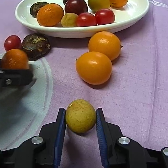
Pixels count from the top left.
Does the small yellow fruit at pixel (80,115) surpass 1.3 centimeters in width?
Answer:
yes
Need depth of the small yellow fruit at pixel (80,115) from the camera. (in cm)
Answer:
10.8
